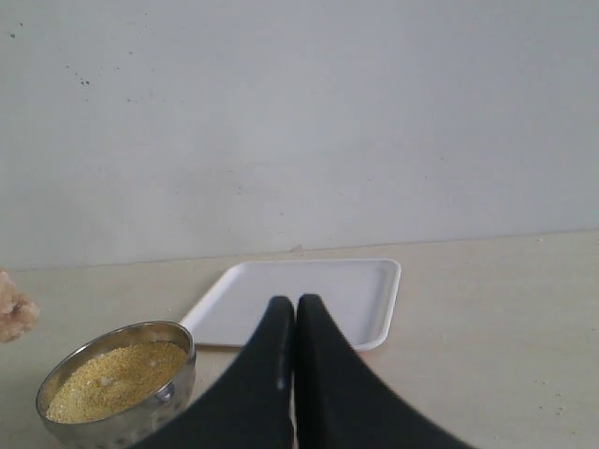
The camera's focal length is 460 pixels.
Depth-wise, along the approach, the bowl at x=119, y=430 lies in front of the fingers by 18.7cm.
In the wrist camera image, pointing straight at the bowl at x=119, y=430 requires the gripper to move down.
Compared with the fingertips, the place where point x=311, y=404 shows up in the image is lower.
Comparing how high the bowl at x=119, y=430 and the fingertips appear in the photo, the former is lower.
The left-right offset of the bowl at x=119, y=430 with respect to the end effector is 14.0cm left.
